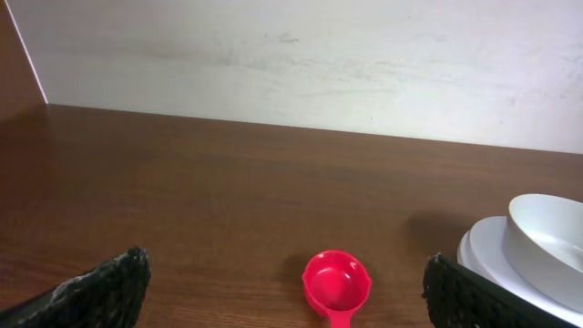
Is it a move to the right to line the TCP up with the bowl located at x=543, y=233? yep
Relative to the gripper's current aim, how far over and up or down is the scoop located at x=337, y=279 (cm)? 4.5 to the right, 15.9 down
How far must you still advance to be level with the bowl located at x=543, y=233 (cm)? Just the number. 17.6
Would the gripper still be short of the scoop located at x=337, y=279 after advancing 6.9 centimeters in the direction it points? yep
